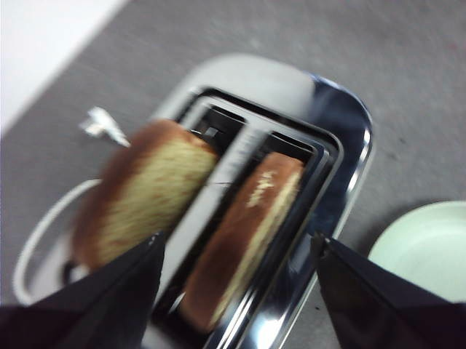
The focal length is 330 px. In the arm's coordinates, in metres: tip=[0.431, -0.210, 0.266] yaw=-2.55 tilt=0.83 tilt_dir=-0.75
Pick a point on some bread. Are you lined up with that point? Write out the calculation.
Bread: pixel (142, 193)
Going straight down, the gripper lands at: (267, 270)
Gap right in the image: about -0.072 m
Gap up in the image: about 0.046 m
Image right, in the arm's axes = (cos(yaw), sin(yaw)) = (cos(-2.55), sin(-2.55)) = (-0.830, -0.558)
Image up, in the arm's axes = (-sin(yaw), cos(yaw)) = (0.558, -0.830)
Move = gap right * image right + gap up * image up = -0.072 * (-0.830, -0.558) + 0.046 * (0.558, -0.830) = (0.085, 0.002) m
Target = tip + move = (0.431, -0.210) + (0.085, 0.002) = (0.516, -0.208) m
Distance to move = sqrt(0.085^2 + 0.002^2) = 0.085 m
Lined up (within 0.02 m)? 0.085 >= 0.02, so no
